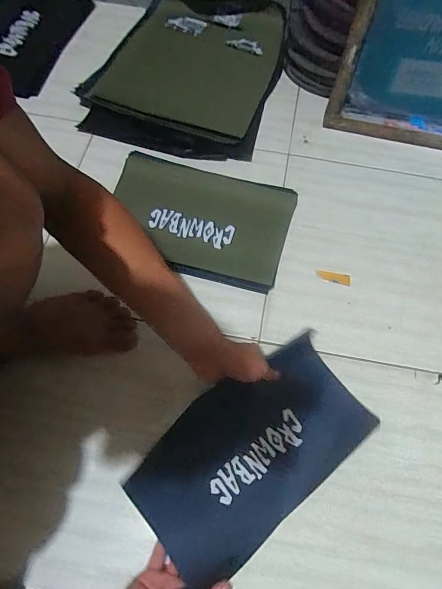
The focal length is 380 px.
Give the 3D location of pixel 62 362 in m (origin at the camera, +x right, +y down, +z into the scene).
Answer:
(-0.238, 0.102, 0.584)

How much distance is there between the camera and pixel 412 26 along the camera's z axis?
63.1 centimetres

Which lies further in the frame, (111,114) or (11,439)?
(111,114)

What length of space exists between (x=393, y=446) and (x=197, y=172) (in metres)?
0.573

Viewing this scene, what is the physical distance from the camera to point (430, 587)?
474mm

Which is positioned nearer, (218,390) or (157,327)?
(157,327)

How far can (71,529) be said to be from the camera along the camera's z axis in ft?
1.670

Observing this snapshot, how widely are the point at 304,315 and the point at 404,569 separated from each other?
371 millimetres

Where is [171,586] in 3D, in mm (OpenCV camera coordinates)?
(-59, 350, 454)

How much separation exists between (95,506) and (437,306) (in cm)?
61.1

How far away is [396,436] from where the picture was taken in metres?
0.546

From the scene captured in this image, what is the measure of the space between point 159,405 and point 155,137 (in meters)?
0.515

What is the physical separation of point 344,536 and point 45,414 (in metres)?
0.454

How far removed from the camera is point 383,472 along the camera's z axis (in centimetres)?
52.8

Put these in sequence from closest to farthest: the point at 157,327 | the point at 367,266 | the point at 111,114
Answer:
the point at 157,327 → the point at 367,266 → the point at 111,114

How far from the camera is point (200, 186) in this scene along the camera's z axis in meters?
0.707

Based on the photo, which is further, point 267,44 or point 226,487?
point 267,44

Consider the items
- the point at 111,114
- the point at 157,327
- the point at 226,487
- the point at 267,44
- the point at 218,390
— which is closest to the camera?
the point at 157,327

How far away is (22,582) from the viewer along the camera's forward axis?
0.481 metres

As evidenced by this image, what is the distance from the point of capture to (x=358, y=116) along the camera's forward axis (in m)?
0.766

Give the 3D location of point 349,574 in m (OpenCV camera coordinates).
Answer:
(0.169, 0.366, 0.483)

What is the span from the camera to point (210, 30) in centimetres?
87.8

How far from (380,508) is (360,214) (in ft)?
1.617
